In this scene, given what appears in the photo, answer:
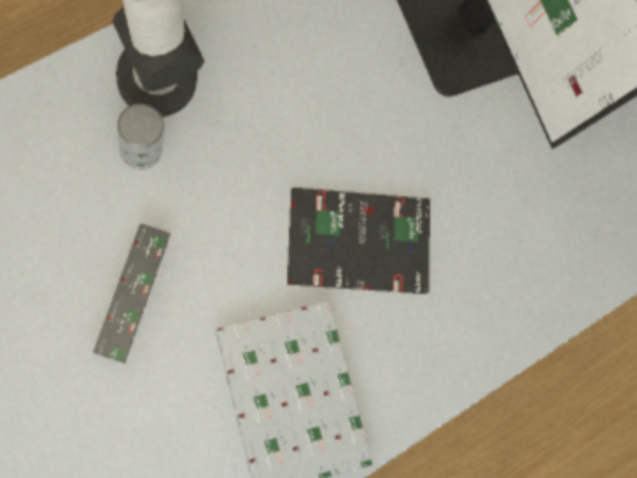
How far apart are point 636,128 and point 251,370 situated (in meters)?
0.767

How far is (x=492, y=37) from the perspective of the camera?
4.908 feet

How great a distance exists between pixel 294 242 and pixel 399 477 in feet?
2.640

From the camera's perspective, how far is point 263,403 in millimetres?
1288

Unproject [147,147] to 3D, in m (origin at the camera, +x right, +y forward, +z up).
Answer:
(-0.239, 1.241, 0.127)

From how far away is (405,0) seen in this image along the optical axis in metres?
1.478

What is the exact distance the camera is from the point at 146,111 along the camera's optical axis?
1244 millimetres

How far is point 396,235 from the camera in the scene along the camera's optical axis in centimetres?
139.5

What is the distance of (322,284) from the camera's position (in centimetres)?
135.8

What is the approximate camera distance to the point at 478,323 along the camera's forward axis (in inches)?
55.44

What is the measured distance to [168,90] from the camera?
4.390 ft

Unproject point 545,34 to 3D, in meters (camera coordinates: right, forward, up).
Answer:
(0.317, 1.265, 0.287)

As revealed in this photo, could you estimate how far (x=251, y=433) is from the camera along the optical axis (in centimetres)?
127.7

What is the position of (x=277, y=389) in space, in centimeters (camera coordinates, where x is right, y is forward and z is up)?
(-6.0, 129.6, -21.7)
